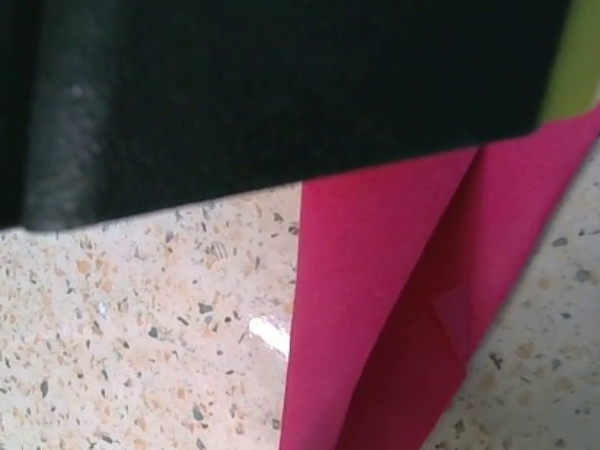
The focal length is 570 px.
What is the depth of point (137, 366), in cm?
14.7
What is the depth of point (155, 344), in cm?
14.4
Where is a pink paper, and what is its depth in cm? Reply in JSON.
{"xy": [415, 245], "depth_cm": 10.0}
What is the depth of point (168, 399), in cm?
14.3
